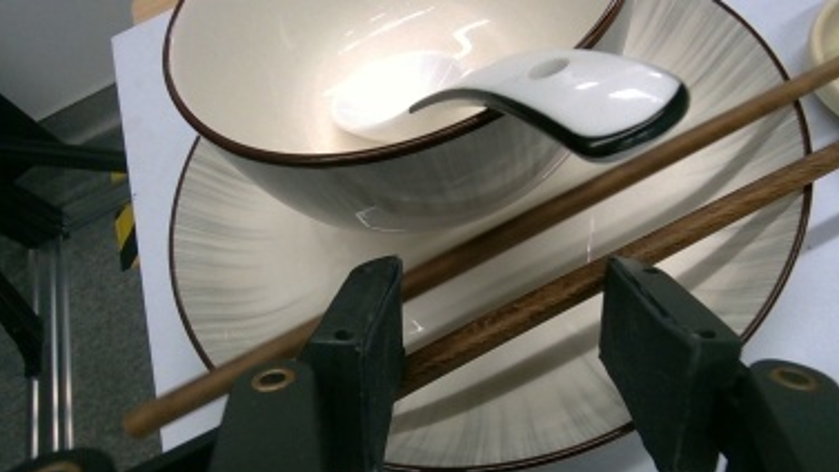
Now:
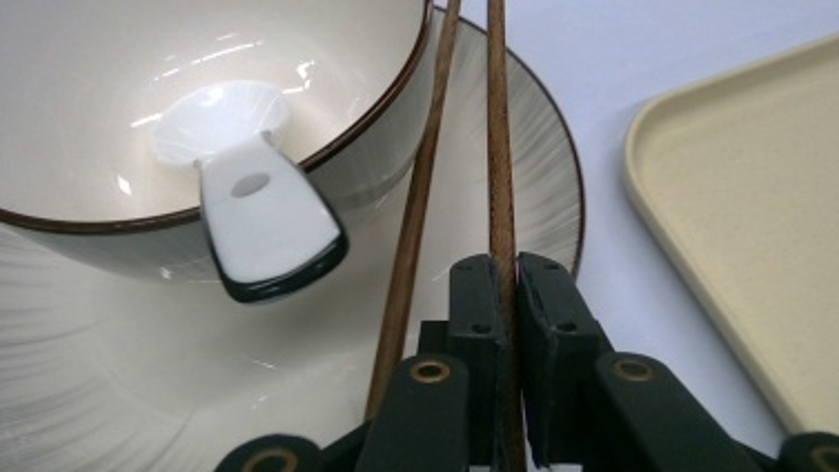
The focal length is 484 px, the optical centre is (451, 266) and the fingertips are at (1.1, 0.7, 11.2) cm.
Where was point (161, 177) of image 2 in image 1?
[344, 138]
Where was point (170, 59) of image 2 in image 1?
[349, 34]
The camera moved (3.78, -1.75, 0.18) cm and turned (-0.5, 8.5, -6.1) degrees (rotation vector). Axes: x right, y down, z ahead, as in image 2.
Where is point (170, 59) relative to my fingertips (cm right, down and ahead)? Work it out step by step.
In image 1: (349, 34)
Lens distortion: small
Corrected for the turn = (349, 34) rotated by (0.5, -8.5, 6.1) degrees = (298, 5)
Shift in x = 298 - 170 = 128 px
Pixels from centre = 298 - 451 = -153 px
Depth = (focal length · move right - pixels from centre · move ahead) / shift = (484 · 3.78 - (-153) · 0.18) / 128 = (1829.52 - (-27.54)) / 128 = 1857.06 / 128 = 14.5 cm
Right of the camera = (x - centre x) · depth / focal length = (170 - 451) · 14.5 / 484 = -8.4 cm
Down from the camera = (y - centre y) · depth / focal length = (59 - 266) · 14.5 / 484 = -6.2 cm
Offset = (right, down, depth) - fingertips = (-8.4, -6.2, 14.5) - (1.1, 0.7, 11.2) = (-9.5, -6.9, 3.3) cm
Between the fingers? no
